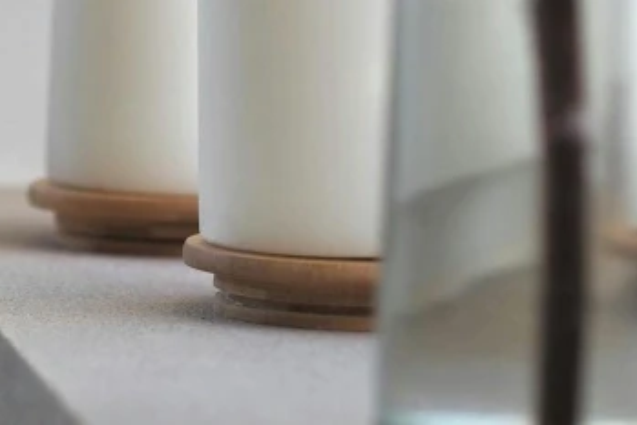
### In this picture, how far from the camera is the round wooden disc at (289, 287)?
92.0 centimeters

